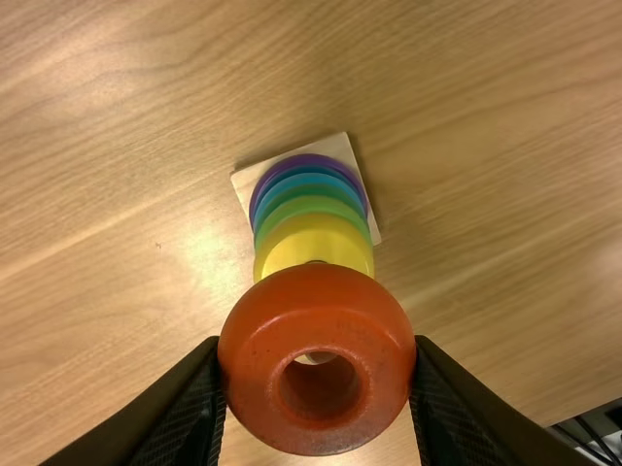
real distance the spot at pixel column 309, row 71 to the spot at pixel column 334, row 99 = 25 mm
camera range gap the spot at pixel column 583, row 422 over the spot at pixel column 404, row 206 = 72 mm
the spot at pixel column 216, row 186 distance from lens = 274 mm
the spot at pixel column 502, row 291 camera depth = 314 mm
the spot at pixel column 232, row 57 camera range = 250 mm
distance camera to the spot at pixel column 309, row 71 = 256 mm
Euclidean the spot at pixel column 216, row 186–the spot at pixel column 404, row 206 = 140 mm
